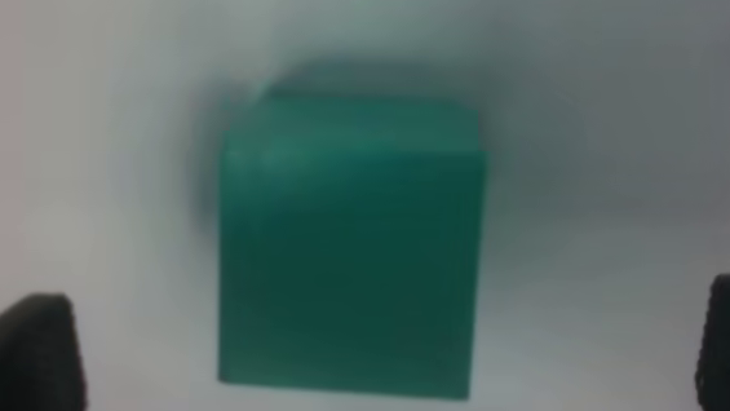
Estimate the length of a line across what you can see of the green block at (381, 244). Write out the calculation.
Physical span ~ 4.0 cm
Opposite edges: (221, 233), (477, 251)
Span in the image = sqrt((477 - 221)**2 + (251 - 233)**2) = 257 px
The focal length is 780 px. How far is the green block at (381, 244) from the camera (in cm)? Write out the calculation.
Depth = focal length * physical span / span in the image = 780 * 4.0 / 257 = 12.1 cm
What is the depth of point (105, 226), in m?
0.153
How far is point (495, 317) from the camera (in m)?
0.154
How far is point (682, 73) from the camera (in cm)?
14.7
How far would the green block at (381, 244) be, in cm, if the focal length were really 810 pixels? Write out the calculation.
Depth = focal length * physical span / span in the image = 810 * 4.0 / 257 = 12.6 cm
